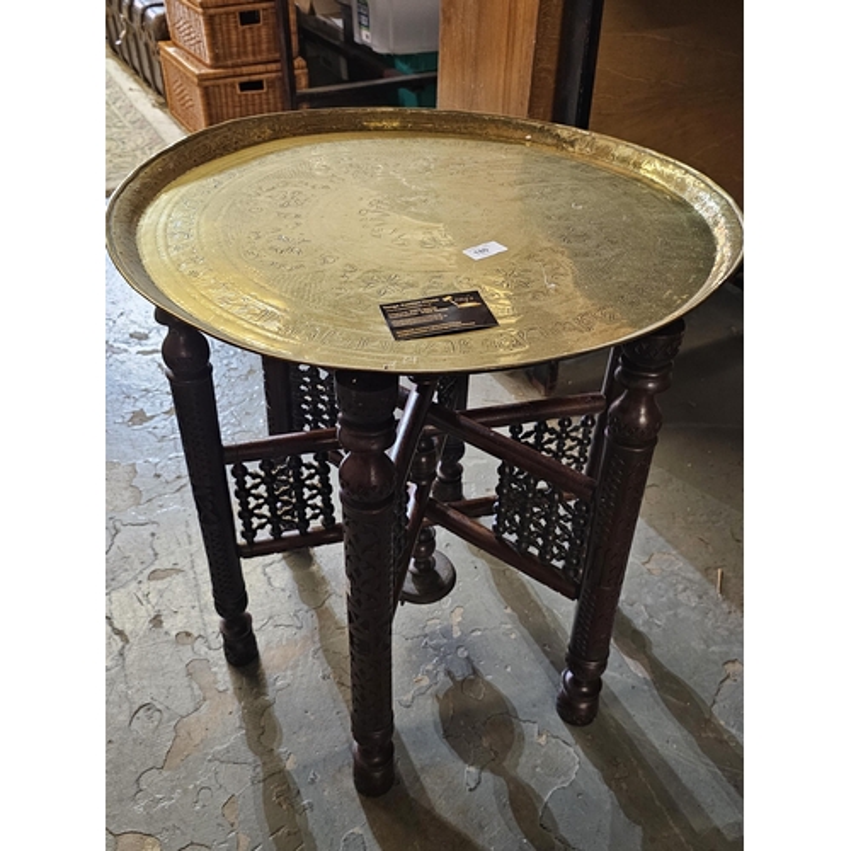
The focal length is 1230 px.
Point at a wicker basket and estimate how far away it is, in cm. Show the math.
Location: (217, 89)
Edges: (165, 84), (283, 96)
Size in the image = √((283 - 165)² + (96 - 84)²) = 119 px
Physical size ≈ 23.1 cm
Depth = focal length × physical size / size in the image = 1230 × 23.1 / 119 = 238.8 cm
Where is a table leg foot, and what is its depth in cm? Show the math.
Location: (579, 695)
Edges: (572, 725), (591, 664)
Size in the image = √((591 - 572)² + (725 - 664)²) = 64 px
Physical size ≈ 6.6 cm
Depth = focal length × physical size / size in the image = 1230 × 6.6 / 64 = 126.8 cm
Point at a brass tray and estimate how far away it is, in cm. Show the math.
Location: (409, 235)
Edges: (108, 230), (741, 240)
Size in the image = √((741 - 108)² + (240 - 230)²) = 633 px
Physical size ≈ 56.9 cm
Depth = focal length × physical size / size in the image = 1230 × 56.9 / 633 = 110.6 cm
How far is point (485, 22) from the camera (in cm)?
157.6
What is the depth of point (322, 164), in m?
1.219
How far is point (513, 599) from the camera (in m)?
1.425
